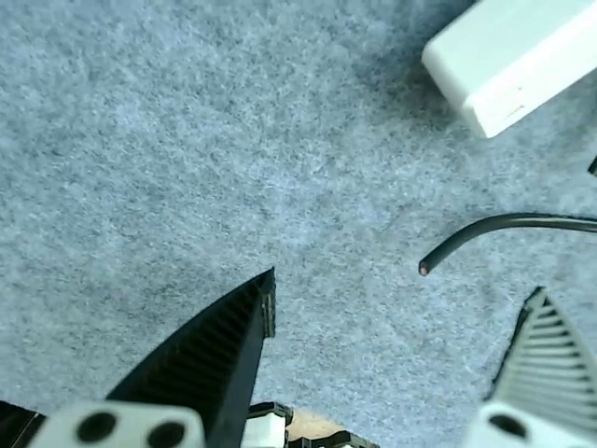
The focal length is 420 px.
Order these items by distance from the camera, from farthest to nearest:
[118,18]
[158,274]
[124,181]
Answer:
[158,274] > [124,181] > [118,18]

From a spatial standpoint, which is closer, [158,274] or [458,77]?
[458,77]

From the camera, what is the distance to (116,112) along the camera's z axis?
4.86 inches

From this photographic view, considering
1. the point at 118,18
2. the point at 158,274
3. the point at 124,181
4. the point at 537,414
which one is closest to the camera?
the point at 537,414

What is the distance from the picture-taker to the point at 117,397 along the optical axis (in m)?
0.079

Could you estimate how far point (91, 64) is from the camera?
115 millimetres

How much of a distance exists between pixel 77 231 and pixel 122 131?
0.152 feet

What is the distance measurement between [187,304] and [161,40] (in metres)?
0.102

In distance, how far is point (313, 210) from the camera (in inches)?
5.65

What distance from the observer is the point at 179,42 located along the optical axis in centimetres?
11.1

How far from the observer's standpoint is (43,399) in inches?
8.52

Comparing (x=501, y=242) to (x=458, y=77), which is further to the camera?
(x=501, y=242)

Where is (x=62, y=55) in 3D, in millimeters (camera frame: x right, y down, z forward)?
(-64, -45, 114)

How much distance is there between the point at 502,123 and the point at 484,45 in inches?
0.97

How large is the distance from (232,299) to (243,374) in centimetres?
2.2

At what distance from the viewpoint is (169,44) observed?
0.112 meters

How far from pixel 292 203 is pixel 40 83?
8.1cm

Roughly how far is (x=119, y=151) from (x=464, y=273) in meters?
0.129

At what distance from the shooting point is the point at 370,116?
123mm

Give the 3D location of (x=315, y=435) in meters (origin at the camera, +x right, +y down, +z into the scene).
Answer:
(0.009, 0.119, 0.238)

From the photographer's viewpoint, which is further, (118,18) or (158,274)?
(158,274)

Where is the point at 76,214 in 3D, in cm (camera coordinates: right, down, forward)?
(-7.6, -0.3, 14.6)

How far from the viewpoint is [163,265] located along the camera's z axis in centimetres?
15.9
